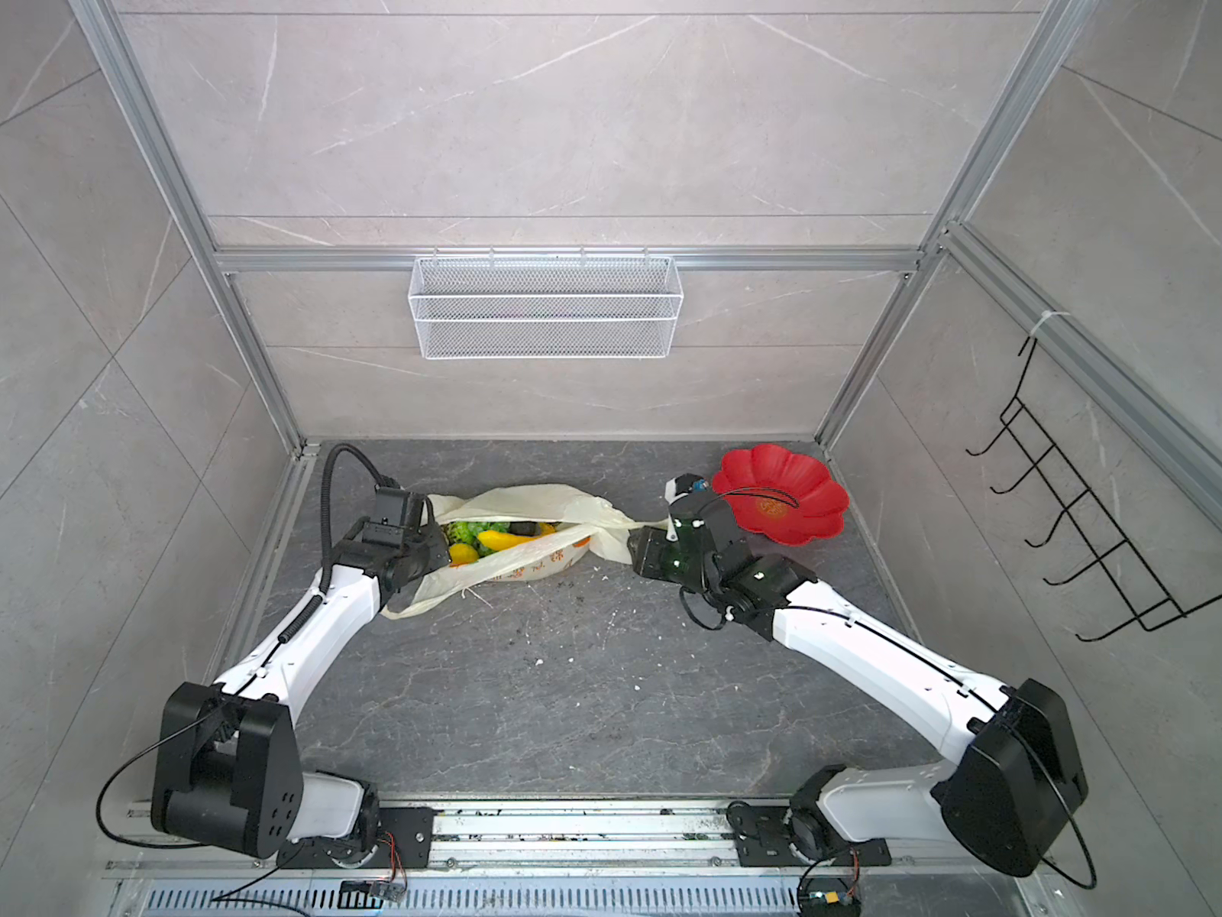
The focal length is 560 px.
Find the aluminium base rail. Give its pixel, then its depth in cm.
(675, 859), 74.2 cm
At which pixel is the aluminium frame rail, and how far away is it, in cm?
(146, 115), 76.6 cm
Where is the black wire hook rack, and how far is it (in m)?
(1068, 494), 0.722 m
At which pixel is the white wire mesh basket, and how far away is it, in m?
(456, 315), 0.955 m
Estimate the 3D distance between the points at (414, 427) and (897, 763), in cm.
106.0
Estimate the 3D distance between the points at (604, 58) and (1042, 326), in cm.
66.4
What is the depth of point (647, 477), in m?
1.165
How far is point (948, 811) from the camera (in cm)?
45.5
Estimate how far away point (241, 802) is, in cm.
41.5
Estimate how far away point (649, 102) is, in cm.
77.3
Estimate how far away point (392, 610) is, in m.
0.803
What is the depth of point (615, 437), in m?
1.245
